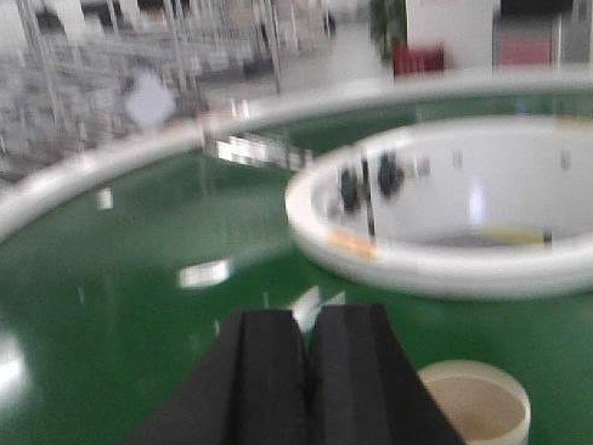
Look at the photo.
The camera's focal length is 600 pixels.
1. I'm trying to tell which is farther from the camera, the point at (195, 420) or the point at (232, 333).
The point at (232, 333) is further.
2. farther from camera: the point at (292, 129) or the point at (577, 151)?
I think the point at (292, 129).
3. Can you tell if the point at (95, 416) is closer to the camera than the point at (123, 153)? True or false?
True.
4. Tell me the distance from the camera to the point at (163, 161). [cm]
Roughly 137.2 cm.
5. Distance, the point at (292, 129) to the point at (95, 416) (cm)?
They're about 103.6 cm apart.
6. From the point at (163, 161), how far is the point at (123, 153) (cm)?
Estimated: 8.9 cm.
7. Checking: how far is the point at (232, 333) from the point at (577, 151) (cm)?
Roughly 111.5 cm.
